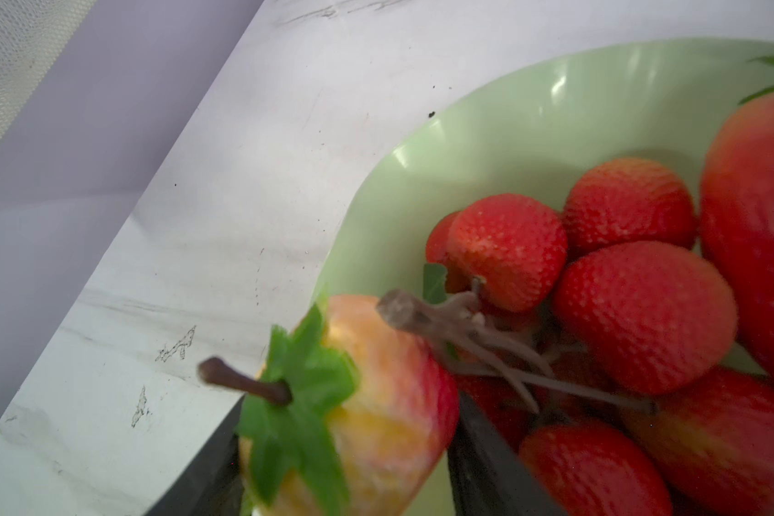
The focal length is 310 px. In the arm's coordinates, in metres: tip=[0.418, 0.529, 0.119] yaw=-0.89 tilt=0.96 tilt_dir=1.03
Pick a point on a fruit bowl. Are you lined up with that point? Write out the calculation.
Fruit bowl: at (634, 99)
Where the gripper would land if it went straight down: (420, 393)
Error right in the image ≈ 0.111 m
Error up in the image ≈ 0.104 m
Image right, in the arm's axes = (cos(yaw), sin(yaw)) = (cos(-0.89), sin(-0.89)) = (0.629, -0.777)
Image up, in the arm's axes = (-sin(yaw), cos(yaw)) = (0.777, 0.629)
Move = error right · image right + error up · image up = 0.111 · (0.629, -0.777) + 0.104 · (0.777, 0.629) = (0.151, -0.021) m
Target = tip + move = (0.418, 0.529) + (0.151, -0.021) = (0.569, 0.508) m
Length of the move = √(0.151² + (-0.021)²) = 0.152 m
Lined up (within 0.02 m)? 0.152 ≥ 0.02, so no
